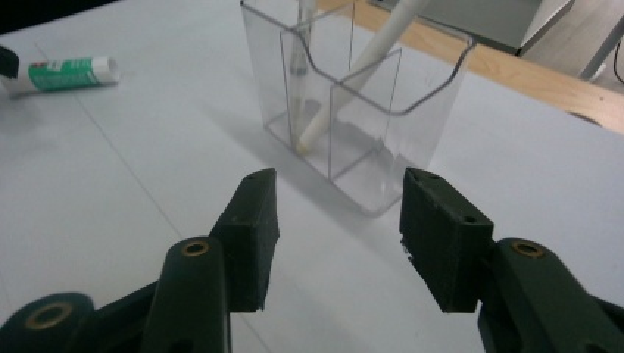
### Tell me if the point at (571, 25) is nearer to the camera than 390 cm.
Yes.

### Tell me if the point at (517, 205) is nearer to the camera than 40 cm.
Yes.

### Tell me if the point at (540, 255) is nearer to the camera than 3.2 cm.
No.

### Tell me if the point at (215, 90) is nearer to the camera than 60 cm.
Yes.

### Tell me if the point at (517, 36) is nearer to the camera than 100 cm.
No.

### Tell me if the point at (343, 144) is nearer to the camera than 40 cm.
Yes.

